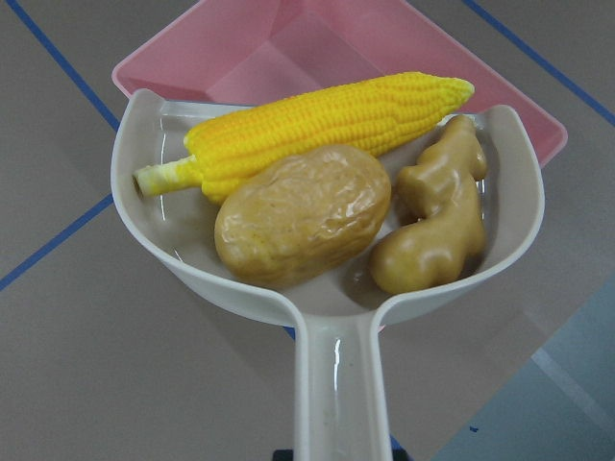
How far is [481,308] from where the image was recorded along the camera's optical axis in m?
0.426

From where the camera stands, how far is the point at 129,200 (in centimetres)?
19.9

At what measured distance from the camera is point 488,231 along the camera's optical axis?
8.93 inches

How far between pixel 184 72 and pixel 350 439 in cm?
41.7

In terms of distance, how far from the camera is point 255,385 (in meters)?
0.417

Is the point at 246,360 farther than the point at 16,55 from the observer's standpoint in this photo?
No

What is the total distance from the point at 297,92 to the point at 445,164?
0.992ft

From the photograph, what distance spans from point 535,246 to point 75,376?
0.464 meters

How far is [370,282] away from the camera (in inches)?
8.69

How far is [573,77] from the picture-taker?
0.486 meters

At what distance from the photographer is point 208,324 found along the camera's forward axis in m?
0.433

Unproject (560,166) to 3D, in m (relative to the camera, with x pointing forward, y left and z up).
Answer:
(0.459, -0.260, 0.069)

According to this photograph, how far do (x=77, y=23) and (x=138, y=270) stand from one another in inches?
12.44

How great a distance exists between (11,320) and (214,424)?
0.231 m

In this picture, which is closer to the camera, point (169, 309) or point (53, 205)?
point (169, 309)

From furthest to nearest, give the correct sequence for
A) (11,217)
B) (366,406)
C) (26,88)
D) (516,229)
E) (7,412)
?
(26,88) > (11,217) > (7,412) > (516,229) > (366,406)

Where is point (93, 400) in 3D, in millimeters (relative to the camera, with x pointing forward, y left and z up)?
(420, 202, -157)

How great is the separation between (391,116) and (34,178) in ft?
1.386

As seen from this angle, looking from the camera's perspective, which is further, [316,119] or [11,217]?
[11,217]

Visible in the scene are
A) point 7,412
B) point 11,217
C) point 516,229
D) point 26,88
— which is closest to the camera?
point 516,229

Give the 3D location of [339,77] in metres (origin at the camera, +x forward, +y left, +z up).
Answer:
(0.491, -0.035, 0.171)

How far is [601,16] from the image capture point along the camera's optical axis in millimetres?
503

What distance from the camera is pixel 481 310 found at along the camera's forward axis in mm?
425
